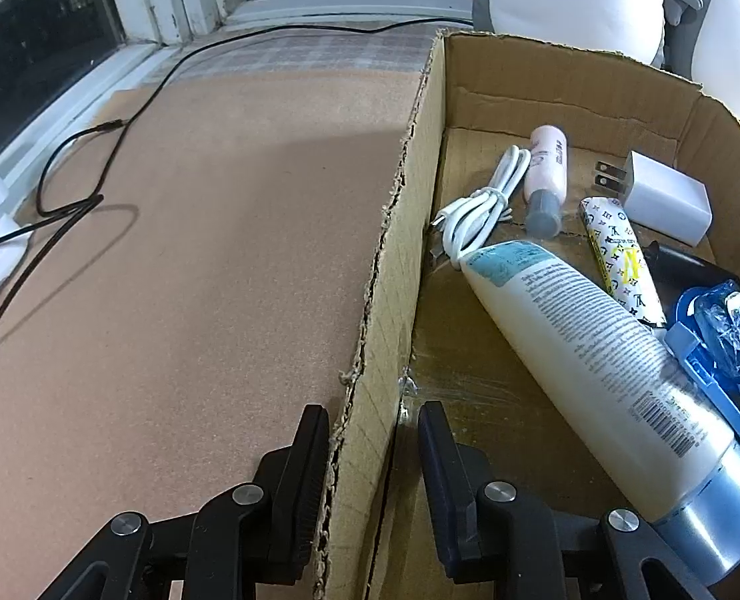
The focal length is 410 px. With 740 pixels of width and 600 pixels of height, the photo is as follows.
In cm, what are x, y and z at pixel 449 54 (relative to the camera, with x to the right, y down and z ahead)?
(4.2, -13.1, 18.8)

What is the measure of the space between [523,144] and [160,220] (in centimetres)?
20.4

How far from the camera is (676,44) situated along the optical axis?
26.4cm

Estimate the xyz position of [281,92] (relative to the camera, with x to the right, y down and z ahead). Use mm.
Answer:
(-64, -150, 265)

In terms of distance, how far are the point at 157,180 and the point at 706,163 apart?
1.056ft

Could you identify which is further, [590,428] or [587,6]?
[587,6]

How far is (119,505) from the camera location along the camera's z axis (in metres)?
0.12

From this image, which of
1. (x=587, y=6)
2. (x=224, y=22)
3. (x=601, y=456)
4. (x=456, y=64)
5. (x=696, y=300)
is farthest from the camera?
(x=224, y=22)

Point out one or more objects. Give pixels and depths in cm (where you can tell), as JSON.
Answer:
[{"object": "white cable", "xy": [479, 208]}, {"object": "patterned stick", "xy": [622, 262], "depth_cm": 14.3}, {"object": "white charger", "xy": [665, 195], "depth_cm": 14.8}, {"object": "white lotion tube", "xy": [602, 353], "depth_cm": 10.7}, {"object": "open cardboard box", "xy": [387, 242]}, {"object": "small clear blue bottle", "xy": [728, 327]}]

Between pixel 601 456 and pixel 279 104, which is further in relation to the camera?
pixel 279 104

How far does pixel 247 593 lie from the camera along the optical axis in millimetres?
54

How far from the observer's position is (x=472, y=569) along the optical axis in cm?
6.2

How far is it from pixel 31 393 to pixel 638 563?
0.23 meters

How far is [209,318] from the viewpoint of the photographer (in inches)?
6.30

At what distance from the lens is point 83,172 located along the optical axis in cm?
23.6

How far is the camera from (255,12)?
38.5 cm

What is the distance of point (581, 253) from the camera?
0.16 m

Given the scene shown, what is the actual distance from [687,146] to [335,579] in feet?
0.89
